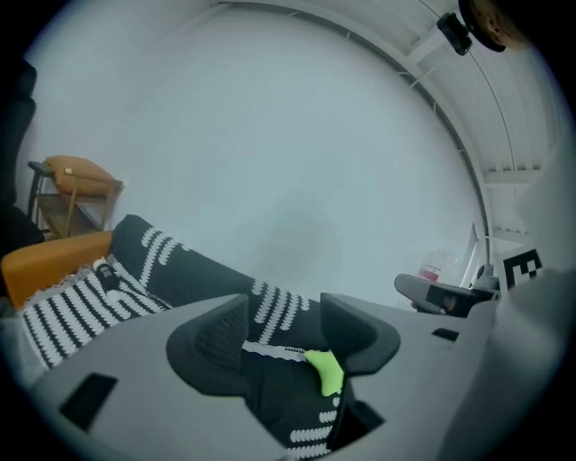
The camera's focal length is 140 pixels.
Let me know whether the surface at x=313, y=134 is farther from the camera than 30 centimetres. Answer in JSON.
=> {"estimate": true}
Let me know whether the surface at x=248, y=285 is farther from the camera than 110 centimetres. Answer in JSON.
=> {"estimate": false}
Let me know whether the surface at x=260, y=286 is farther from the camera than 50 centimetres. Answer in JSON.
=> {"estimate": true}
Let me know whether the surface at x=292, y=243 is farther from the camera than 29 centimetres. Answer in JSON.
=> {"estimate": true}
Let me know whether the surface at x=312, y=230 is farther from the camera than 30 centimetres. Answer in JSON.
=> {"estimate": true}
